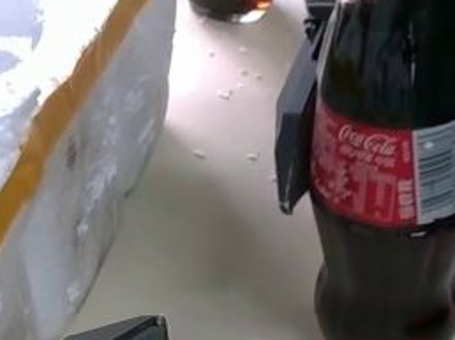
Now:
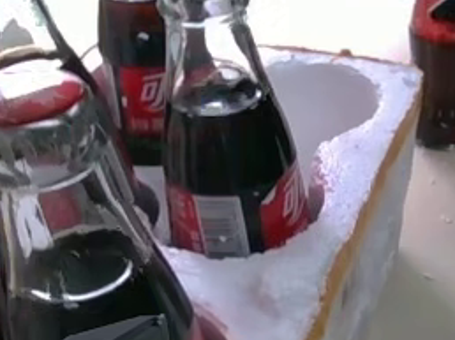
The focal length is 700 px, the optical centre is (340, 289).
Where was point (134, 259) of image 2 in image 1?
out of view
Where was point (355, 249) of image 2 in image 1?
[82, 99]
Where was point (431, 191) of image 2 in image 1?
[208, 63]
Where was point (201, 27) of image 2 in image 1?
out of view
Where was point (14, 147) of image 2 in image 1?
out of view
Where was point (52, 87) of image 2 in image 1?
out of view
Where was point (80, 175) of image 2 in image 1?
out of view
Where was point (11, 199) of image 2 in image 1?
out of view
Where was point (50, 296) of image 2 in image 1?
out of view
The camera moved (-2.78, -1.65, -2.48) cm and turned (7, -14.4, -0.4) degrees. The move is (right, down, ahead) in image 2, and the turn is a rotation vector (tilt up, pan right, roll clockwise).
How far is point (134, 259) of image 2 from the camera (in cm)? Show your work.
Match in image 1: out of view, so can't triangulate
Depth ≈ 16.7 cm
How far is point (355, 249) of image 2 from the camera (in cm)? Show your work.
Match in image 1: (82, 99)
Lens distortion: small
Corrected for the turn = (82, 99) rotated by (-7, 14.4, 0.4) degrees = (273, 196)
Parallax in x = 273 − 355 = -82 px
Pixels from centre = 273 − 340 = -67 px
Depth = (focal length × move right − pixels from centre × move ahead) ÷ parallax = (700 × (-2.78) − (-67) × (-2.48)) ÷ (-82) = (-1946 − 166.16) ÷ (-82) = -2112.16 ÷ (-82) = 25.8 cm
